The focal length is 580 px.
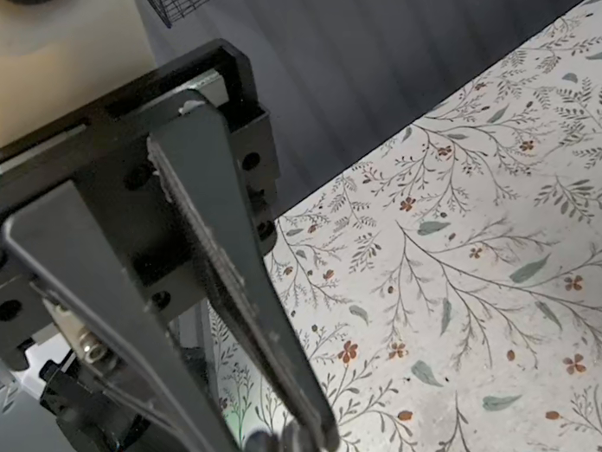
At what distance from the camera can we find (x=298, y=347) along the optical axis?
0.132 m

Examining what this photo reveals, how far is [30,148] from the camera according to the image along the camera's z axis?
0.158m

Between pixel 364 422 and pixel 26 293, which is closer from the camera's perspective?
pixel 26 293

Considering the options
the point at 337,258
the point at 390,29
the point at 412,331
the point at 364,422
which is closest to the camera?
the point at 364,422

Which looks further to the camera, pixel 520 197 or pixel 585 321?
pixel 520 197

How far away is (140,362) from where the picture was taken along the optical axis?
0.129 meters

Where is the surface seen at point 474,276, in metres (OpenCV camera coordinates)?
(0.140, 0.035, 0.493)

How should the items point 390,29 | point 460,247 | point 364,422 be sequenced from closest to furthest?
1. point 364,422
2. point 460,247
3. point 390,29

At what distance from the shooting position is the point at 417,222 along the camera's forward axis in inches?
22.59

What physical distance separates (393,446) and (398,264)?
0.162 m

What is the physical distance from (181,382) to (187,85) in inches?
3.30

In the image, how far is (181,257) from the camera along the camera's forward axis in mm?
184

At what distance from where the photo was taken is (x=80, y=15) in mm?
122

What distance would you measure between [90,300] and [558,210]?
1.448 feet

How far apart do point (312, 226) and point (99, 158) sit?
20.51 inches

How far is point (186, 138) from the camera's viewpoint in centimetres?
15.2

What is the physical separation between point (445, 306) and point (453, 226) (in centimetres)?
8.4

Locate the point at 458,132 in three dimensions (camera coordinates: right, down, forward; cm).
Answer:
(17.1, -9.9, 63.4)

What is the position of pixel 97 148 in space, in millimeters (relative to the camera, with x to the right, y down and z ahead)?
(-54, -20, 152)

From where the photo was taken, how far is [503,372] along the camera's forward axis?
1.386ft

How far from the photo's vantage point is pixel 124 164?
15.5 centimetres

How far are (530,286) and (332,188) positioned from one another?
0.289m

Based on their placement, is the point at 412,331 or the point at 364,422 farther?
the point at 412,331
